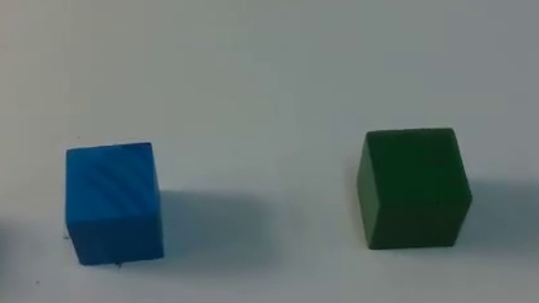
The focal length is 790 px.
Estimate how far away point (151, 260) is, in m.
0.461
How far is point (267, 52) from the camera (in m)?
0.554
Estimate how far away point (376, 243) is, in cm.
45.2
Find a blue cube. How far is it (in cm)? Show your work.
Position in the image: (113, 203)
Endpoints: (107, 146), (117, 264)
Apparent size = √((117 − 107)² + (264 − 146)²) = 118 px
Physical size ≈ 6.9 cm
Distance from the camera = focal length × physical size / apparent size = 790 × 6.9 / 118 = 46.2 cm
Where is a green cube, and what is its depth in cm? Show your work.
Position in the image: (412, 187)
Endpoints: (411, 129), (417, 247)
Apparent size = √((417 − 411)² + (247 − 129)²) = 118 px
Physical size ≈ 6.7 cm
Distance from the camera = focal length × physical size / apparent size = 790 × 6.7 / 118 = 44.9 cm
